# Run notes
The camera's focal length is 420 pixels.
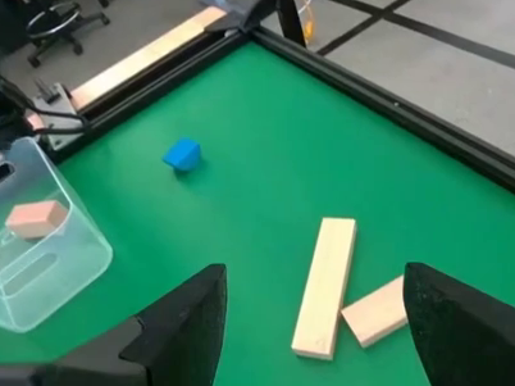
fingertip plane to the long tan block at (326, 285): 0.191 m
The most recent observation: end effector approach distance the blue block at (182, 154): 0.370 m
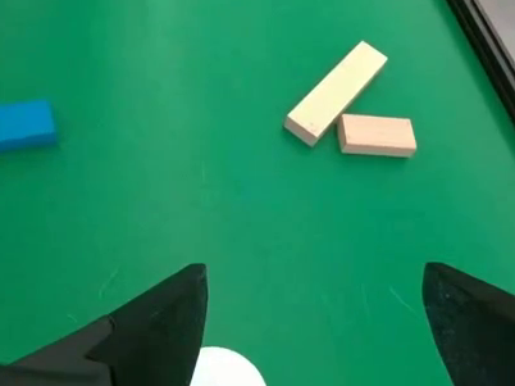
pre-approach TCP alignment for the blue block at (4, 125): 0.187 m to the left; 0.013 m up
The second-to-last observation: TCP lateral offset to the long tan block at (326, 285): 0.031 m to the right
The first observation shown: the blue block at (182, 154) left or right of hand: Left
